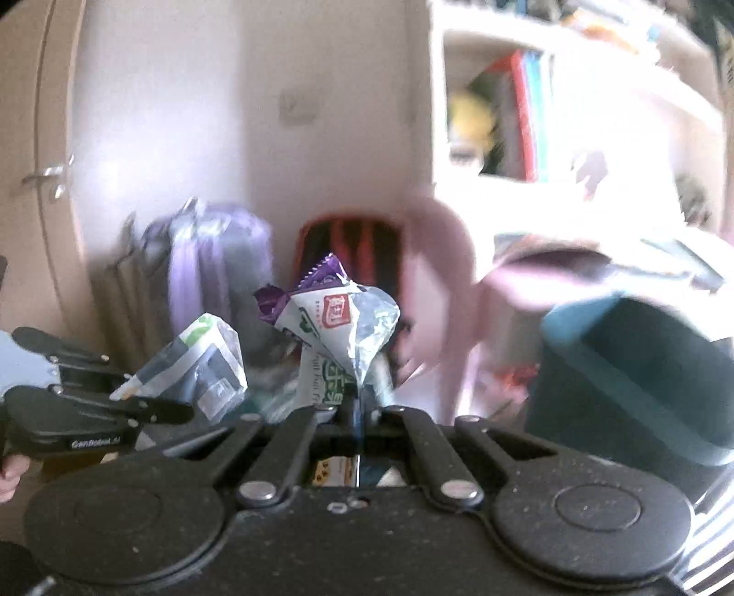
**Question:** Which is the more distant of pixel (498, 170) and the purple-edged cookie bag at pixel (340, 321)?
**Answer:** Pixel (498, 170) lies farther out.

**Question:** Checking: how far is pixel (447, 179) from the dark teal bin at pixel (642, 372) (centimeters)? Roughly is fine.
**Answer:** Approximately 47 centimeters.

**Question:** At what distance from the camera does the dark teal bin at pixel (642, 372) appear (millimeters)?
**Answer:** Maybe 303 millimeters.

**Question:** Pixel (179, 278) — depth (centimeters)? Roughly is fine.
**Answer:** Close to 62 centimeters.

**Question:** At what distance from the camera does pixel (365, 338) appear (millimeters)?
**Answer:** The depth is 139 millimeters.

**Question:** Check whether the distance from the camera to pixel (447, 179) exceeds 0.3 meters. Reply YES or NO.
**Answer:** YES.

